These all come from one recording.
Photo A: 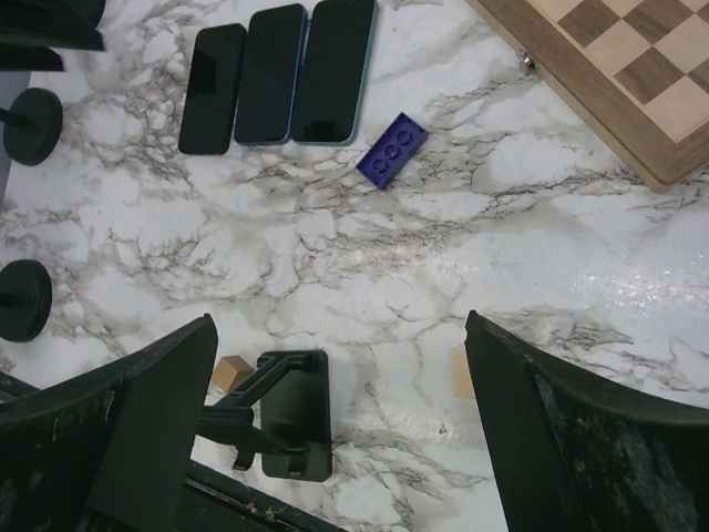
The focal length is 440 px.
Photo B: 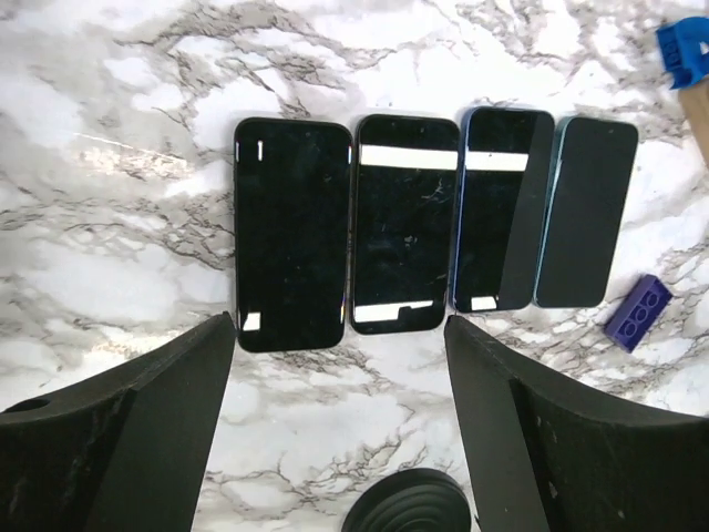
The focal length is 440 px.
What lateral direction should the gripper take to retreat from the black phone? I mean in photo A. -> Right.
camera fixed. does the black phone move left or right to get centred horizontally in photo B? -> Left.
